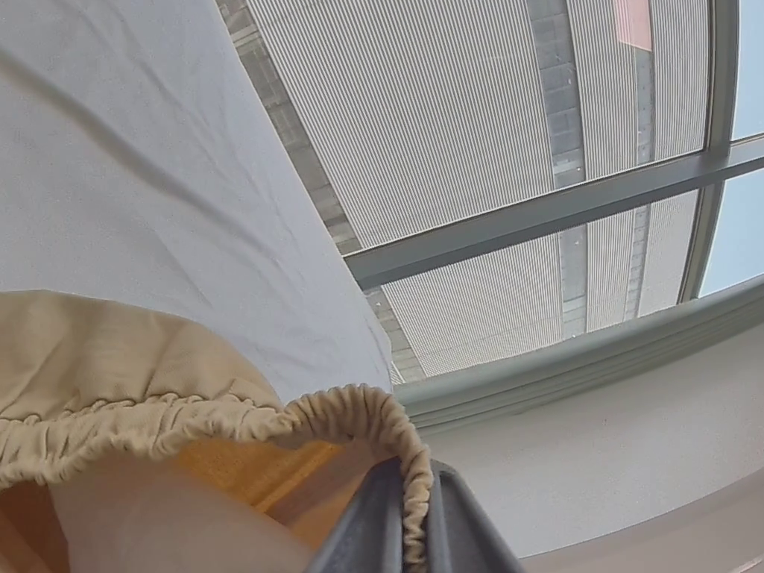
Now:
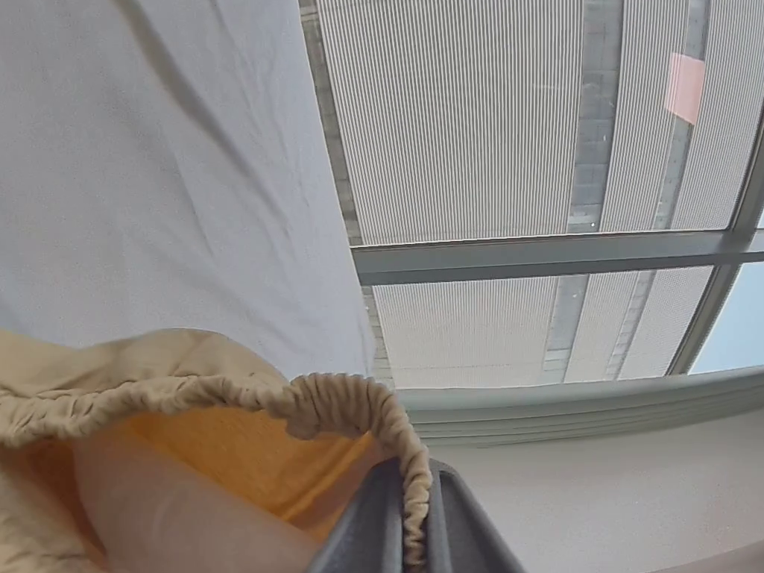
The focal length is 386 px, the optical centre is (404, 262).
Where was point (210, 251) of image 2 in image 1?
[212, 304]
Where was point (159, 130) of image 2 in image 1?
[134, 211]
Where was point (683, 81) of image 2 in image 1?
[630, 10]
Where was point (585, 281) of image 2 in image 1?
[583, 229]
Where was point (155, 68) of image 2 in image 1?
[113, 155]
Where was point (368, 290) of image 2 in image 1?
[376, 291]
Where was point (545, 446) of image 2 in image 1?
[582, 394]
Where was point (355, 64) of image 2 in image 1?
[306, 77]
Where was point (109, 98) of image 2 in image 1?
[80, 199]
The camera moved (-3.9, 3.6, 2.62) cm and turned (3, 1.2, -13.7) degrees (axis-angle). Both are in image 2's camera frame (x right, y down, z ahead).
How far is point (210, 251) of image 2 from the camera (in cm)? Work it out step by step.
Same point in image 1: (212, 304)
Lens distortion: too large to triangulate
Depth by eye: about 53.6 cm
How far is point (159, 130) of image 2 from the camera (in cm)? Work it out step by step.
Same point in image 1: (134, 211)
Lens distortion: too large to triangulate
Depth by eye: about 42.2 cm
